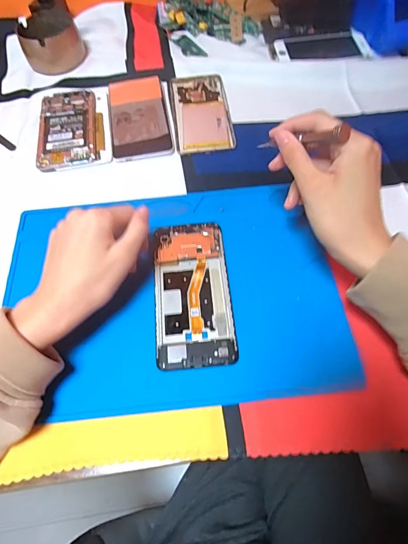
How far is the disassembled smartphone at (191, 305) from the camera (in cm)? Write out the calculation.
Edge pixels: (185, 225), (198, 368)
Actual size parallel to the image plane ≈ 13.8 cm
Size in the image = √((198 - 185)² + (368 - 225)²) = 144 px
Focal length ≈ 350 px
Distance from the camera = focal length × actual size / size in the image = 350 × 13.8 / 144 = 33.5 cm
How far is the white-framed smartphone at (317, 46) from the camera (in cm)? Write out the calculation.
Edge pixels: (269, 48), (368, 45)
Actual size parallel to the image plane ≈ 14.7 cm
Size in the image = √((368 - 269)² + (48 - 45)²) = 99 px
Distance from the camera = focal length × actual size / size in the image = 350 × 14.7 / 99 = 52.0 cm
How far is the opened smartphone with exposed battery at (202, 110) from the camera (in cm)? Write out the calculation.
Edge pixels: (196, 76), (208, 152)
Actual size parallel to the image plane ≈ 10.3 cm
Size in the image = √((208 - 196)² + (152 - 76)²) = 77 px
Distance from the camera = focal length × actual size / size in the image = 350 × 10.3 / 77 = 46.8 cm
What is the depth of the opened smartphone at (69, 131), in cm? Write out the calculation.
Edge pixels: (74, 90), (74, 168)
Actual size parallel to the image plane ≈ 10.1 cm
Size in the image = 168 - 90 = 78 px
Distance from the camera = focal length × actual size / size in the image = 350 × 10.1 / 78 = 45.3 cm
